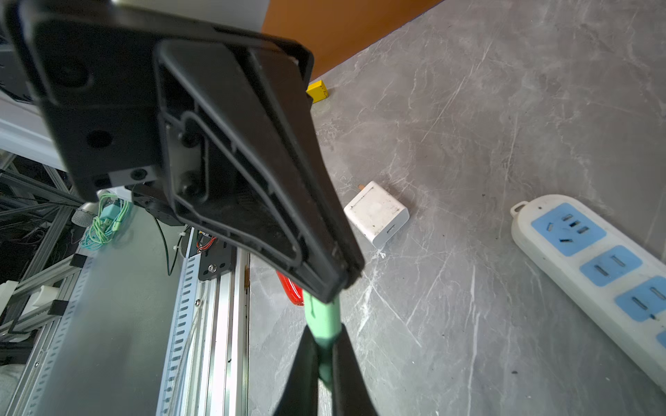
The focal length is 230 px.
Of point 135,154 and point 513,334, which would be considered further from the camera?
point 513,334

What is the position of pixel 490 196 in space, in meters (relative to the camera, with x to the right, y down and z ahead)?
(0.179, -0.007, 0.253)

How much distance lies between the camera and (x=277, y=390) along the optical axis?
10.25 inches

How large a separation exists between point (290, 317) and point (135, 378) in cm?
28.0

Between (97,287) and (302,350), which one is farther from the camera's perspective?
(97,287)

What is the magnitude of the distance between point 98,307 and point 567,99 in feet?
2.733

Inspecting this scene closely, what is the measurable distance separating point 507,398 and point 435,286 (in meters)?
0.090

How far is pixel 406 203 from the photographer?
0.292 metres

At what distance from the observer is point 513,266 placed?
218 mm

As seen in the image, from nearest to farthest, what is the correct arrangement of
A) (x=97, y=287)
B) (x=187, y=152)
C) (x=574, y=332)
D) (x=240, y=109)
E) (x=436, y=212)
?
(x=240, y=109)
(x=187, y=152)
(x=574, y=332)
(x=436, y=212)
(x=97, y=287)

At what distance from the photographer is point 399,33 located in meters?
0.449

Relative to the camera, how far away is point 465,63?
13.72 inches

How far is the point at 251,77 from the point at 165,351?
43.2cm

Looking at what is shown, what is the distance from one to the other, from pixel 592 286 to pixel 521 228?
0.055m

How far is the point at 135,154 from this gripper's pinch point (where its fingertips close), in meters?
0.105

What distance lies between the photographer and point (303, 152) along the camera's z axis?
0.228ft

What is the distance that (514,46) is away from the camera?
32.4cm

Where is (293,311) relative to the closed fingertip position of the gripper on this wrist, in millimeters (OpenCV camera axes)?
(-41, 76, 198)

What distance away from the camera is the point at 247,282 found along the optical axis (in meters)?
0.348

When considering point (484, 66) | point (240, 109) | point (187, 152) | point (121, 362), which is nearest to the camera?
point (240, 109)

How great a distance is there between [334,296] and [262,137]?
0.048 meters

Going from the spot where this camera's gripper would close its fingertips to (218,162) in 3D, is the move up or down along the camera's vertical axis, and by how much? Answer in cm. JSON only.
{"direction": "up", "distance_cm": 6.5}

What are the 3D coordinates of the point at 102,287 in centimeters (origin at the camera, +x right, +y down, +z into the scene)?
(-48.5, 17.1, 50.7)

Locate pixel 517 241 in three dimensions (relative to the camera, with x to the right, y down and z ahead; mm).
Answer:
(179, 33, 218)

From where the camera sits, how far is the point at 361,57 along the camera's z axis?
471 mm

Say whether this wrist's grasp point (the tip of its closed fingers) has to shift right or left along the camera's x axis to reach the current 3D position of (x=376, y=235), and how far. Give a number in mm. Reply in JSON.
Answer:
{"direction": "right", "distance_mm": 55}

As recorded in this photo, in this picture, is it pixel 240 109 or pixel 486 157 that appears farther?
pixel 486 157
